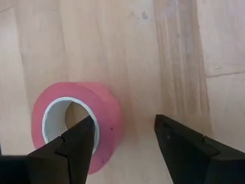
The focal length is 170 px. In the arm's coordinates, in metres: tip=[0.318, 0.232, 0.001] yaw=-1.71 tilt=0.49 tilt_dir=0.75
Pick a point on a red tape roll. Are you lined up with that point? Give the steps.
Red tape roll: at (108, 116)
Where the gripper would land: (125, 121)
Offset right in the picture ≈ -0.007 m
Offset up in the picture ≈ 0.005 m
Picture right, in the arm's axes = (cos(yaw), sin(yaw)) = (cos(-1.71), sin(-1.71)) = (-0.139, -0.990)
Picture up, in the arm's axes = (-sin(yaw), cos(yaw)) = (0.990, -0.139)
Move = offset right × picture right + offset up × picture up = -0.007 × (-0.139, -0.990) + 0.005 × (0.990, -0.139) = (0.006, 0.006) m
Goal = tip + move = (0.318, 0.232) + (0.006, 0.006) = (0.324, 0.238) m
Distance to move = √(0.006² + 0.006²) = 0.008 m
Lined up (within 0.02 m)? 0.008 < 0.02, so yes
